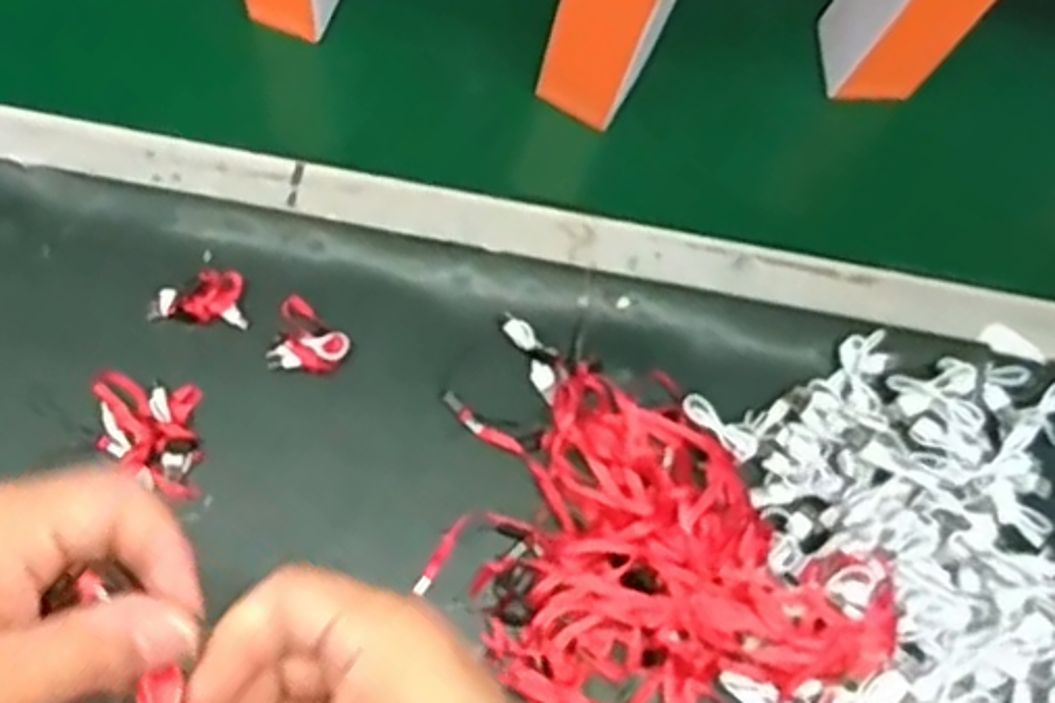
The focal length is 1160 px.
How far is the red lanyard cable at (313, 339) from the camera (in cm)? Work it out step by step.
Opposite edges: (281, 330), (350, 351)
True size ≈ 4.7 cm
Size in the image = sqrt((350 - 281)^2 + (351 - 330)^2) = 72 px
Depth = focal length * true size / size in the image = 1160 * 4.7 / 72 = 75.7 cm
